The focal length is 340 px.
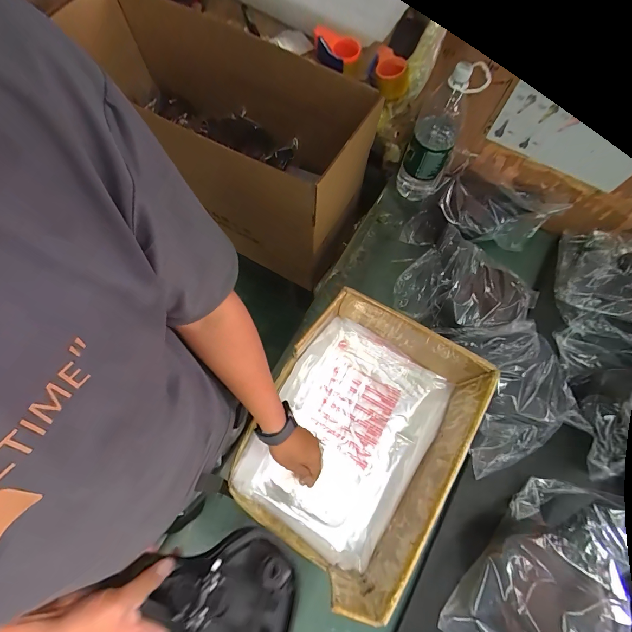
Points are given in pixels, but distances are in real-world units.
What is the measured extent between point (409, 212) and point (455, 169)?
130 millimetres

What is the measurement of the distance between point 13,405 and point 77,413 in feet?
0.135

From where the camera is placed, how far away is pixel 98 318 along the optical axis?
20.4cm

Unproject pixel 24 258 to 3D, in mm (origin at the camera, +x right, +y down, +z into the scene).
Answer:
(-137, -27, 158)

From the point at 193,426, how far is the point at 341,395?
373 mm

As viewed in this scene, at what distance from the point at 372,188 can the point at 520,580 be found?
94.0cm

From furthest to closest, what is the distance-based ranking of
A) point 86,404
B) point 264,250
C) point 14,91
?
point 264,250 → point 86,404 → point 14,91

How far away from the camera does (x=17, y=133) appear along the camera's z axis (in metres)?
0.145

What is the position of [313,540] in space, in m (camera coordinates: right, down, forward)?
(-0.004, 0.403, 0.603)

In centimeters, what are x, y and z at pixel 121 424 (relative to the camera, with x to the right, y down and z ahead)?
(-14.3, 8.0, 24.7)

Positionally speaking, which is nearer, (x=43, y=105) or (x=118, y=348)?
(x=43, y=105)

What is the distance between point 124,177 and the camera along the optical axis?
192 mm

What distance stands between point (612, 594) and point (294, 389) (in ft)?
1.870

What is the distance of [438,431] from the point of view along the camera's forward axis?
0.626m

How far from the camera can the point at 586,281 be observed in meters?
0.698

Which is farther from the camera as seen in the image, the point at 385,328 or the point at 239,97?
the point at 239,97

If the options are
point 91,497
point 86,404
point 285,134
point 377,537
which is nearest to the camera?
point 86,404

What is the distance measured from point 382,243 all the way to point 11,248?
0.761 meters

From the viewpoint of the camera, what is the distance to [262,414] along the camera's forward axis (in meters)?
0.523

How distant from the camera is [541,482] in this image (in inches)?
24.70

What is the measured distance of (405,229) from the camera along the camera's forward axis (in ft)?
2.719

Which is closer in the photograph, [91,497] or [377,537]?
[91,497]

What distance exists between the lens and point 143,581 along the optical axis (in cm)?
41.4
